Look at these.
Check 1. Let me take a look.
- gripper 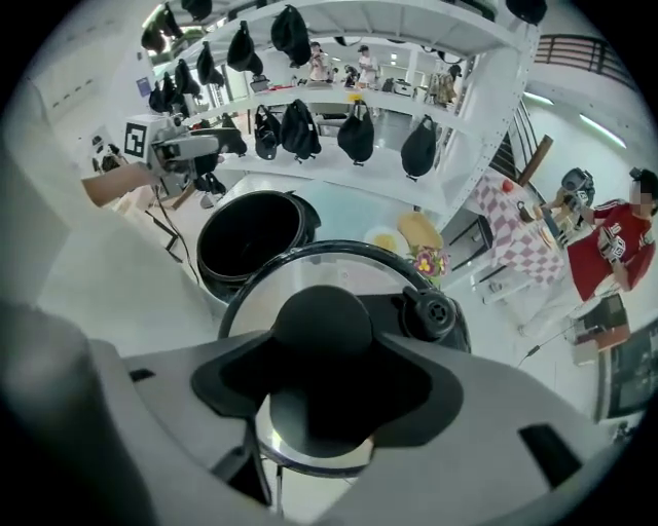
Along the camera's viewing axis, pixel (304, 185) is 69.2 centimeters out.
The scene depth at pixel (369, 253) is 16.7 centimeters.
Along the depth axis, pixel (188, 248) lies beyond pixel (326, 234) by 81.8 centimeters.
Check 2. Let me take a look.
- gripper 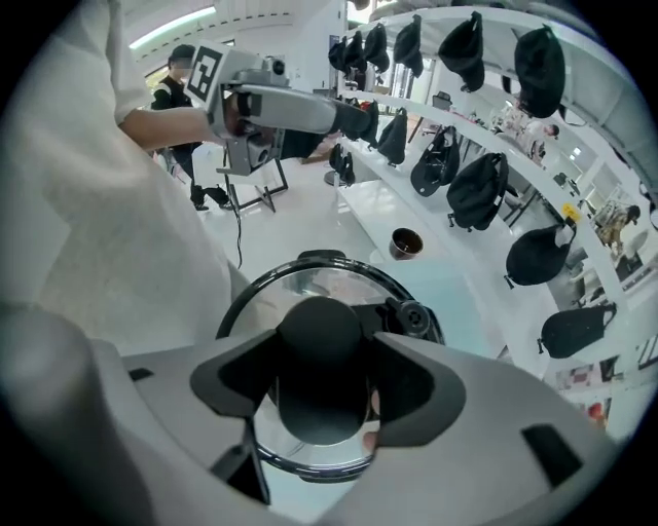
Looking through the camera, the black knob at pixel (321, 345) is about 9.6 centimeters away.
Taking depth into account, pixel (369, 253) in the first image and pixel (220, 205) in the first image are 176.0 centimeters apart.
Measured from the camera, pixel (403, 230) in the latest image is 99.0 centimeters away.
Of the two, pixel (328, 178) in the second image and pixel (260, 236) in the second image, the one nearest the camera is pixel (260, 236) in the second image.
